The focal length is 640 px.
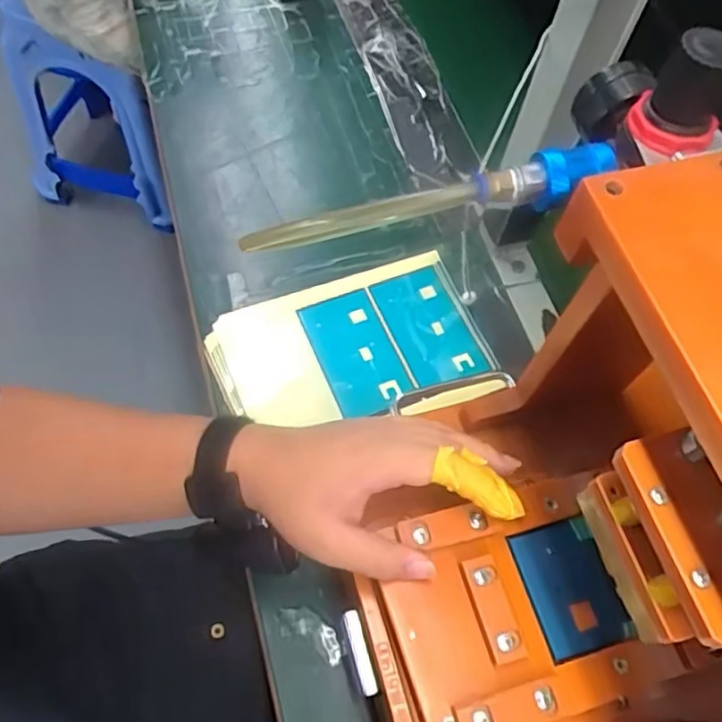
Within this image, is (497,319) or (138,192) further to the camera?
(138,192)

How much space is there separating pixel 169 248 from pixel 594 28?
4.296ft

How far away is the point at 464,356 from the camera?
0.59m

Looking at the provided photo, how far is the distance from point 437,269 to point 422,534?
322 millimetres

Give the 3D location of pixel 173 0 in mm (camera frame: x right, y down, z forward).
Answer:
(-245, -472, 835)

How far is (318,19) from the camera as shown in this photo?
0.82m

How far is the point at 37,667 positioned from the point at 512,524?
1.161 ft

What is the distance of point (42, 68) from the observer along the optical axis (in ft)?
4.34

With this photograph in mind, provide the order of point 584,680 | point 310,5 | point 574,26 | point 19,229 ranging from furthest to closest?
1. point 19,229
2. point 310,5
3. point 574,26
4. point 584,680

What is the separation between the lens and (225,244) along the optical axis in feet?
2.16

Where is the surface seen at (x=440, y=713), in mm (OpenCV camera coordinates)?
(42, 183, 338)

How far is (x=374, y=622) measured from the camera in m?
0.38

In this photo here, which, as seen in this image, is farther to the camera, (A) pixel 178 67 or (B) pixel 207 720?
(A) pixel 178 67

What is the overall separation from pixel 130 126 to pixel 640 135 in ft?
4.13

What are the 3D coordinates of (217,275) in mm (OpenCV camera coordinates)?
(-141, -84, 632)

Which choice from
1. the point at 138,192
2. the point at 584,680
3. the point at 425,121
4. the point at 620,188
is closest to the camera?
the point at 620,188

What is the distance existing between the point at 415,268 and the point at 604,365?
9.61 inches

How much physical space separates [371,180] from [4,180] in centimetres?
130.8

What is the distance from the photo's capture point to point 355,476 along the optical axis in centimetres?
35.6

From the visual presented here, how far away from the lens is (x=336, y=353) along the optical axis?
59.0cm

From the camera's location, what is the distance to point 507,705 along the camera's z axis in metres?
0.33

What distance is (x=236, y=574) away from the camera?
1.717 feet

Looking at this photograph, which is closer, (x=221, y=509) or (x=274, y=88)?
(x=221, y=509)
